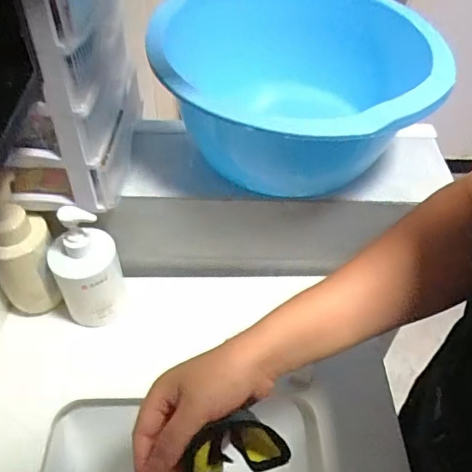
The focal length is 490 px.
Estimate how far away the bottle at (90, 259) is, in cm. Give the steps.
Endpoints: (61, 206), (111, 321)
Real size ≈ 15.2 cm
Apparent size = √((111 - 61)² + (321 - 206)²) = 125 px
Distance from the camera = focal length × real size / apparent size = 490 × 15.2 / 125 = 59.6 cm
